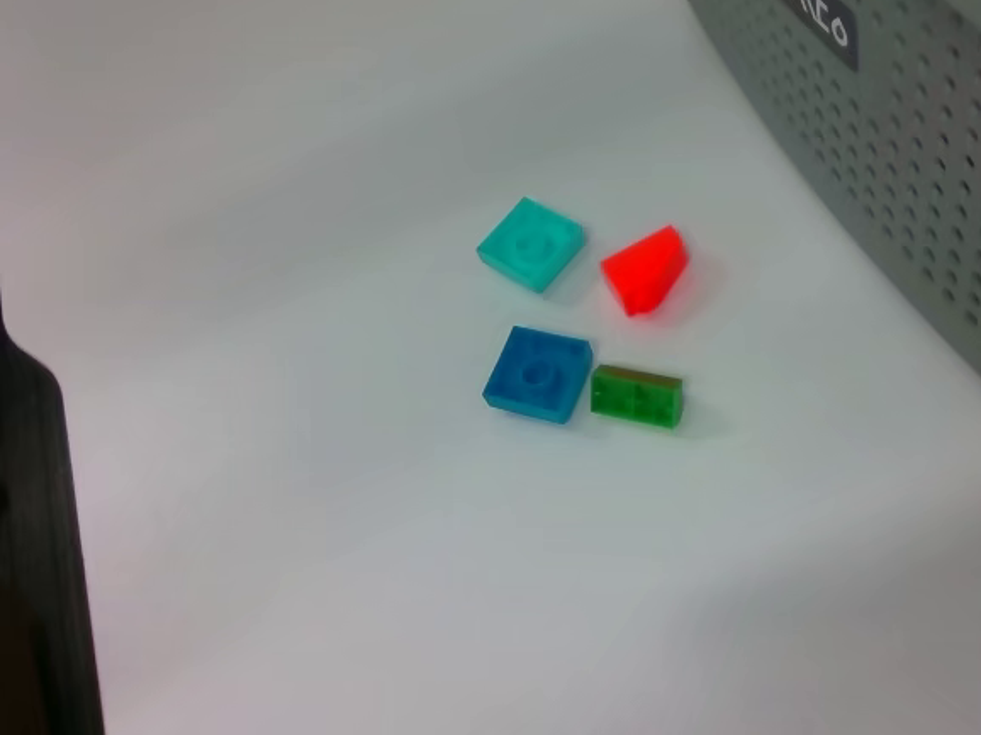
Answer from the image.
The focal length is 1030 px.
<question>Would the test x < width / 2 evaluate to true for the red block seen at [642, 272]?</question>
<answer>no</answer>
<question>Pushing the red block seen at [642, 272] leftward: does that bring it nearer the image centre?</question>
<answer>yes</answer>
